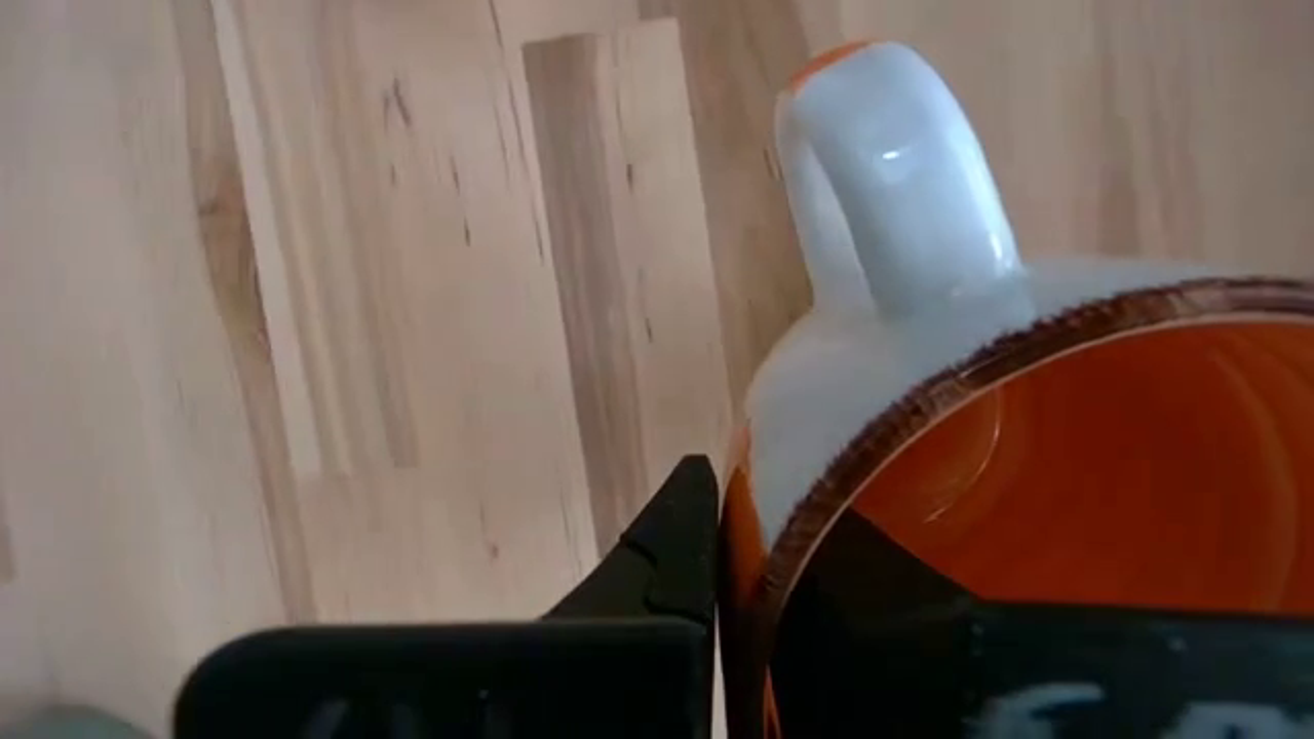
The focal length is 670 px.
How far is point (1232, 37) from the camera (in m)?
0.17
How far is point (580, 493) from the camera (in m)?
0.19
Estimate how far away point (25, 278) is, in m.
0.20
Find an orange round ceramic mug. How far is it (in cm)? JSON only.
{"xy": [1048, 411], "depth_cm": 12.4}
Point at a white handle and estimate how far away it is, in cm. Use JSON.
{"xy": [883, 157], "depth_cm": 7.5}
